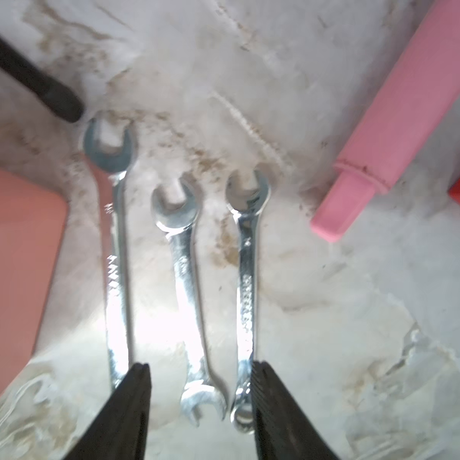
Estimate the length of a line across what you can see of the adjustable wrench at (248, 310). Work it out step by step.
Physical size ≈ 17.2 cm
Opposite edges: (248, 191), (248, 432)
Size in the image = 432 − 191 = 241 px
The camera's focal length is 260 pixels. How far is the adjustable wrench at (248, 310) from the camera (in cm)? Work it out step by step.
Depth = focal length × physical size ÷ size in the image = 260 × 17.2 ÷ 241 = 18.6 cm
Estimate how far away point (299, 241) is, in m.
0.173
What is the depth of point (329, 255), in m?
0.172
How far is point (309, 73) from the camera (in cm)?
15.6
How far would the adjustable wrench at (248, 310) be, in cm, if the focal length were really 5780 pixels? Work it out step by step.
Depth = focal length × physical size ÷ size in the image = 5780 × 17.2 ÷ 241 = 412.5 cm
